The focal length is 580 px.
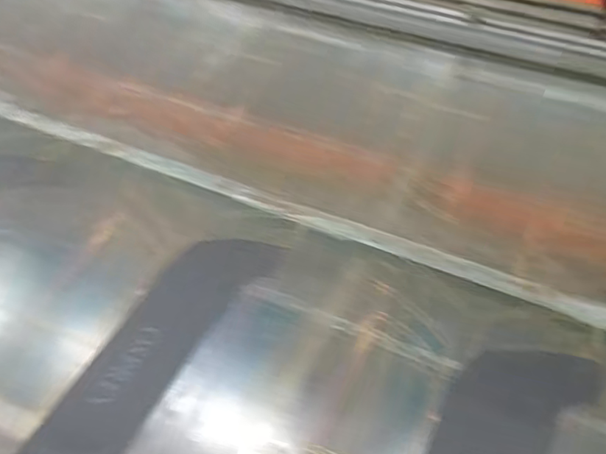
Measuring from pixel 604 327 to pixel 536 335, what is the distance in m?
0.15

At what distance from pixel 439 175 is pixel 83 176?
2.172ft

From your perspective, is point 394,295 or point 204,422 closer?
point 204,422

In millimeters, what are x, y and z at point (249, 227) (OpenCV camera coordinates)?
(-94, 4, 1012)

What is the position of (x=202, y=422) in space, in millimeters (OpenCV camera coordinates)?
(-144, 279, 789)

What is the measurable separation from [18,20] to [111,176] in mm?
602

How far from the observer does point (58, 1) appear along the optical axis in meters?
1.45

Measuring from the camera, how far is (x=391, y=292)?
92.1 centimetres

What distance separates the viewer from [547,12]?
2.17 m

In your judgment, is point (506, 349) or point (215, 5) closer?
point (506, 349)

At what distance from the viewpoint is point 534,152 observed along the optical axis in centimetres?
119.1

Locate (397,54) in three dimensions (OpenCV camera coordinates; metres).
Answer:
(0.219, -0.393, 1.399)

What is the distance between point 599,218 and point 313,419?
62.3 cm

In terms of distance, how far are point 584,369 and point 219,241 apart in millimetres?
593

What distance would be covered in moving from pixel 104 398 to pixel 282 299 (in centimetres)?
30.9

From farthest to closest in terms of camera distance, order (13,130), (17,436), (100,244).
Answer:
1. (13,130)
2. (100,244)
3. (17,436)

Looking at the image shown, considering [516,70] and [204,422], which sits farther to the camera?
[516,70]

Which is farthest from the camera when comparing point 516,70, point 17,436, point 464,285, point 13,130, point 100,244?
point 516,70

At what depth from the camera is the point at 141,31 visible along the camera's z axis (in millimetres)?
1449

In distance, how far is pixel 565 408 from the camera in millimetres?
771

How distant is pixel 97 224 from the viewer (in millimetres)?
1032

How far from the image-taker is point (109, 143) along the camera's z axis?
3.972ft

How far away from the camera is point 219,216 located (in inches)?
40.50
